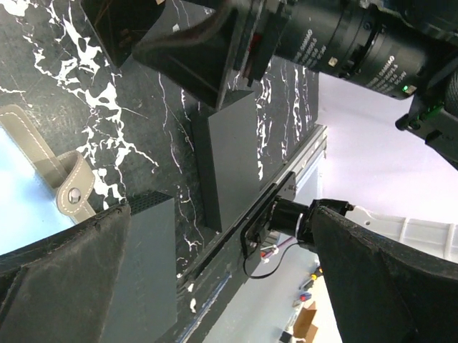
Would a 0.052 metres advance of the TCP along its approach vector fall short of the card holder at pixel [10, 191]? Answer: no
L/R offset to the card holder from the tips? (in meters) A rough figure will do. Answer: left by 0.12 metres
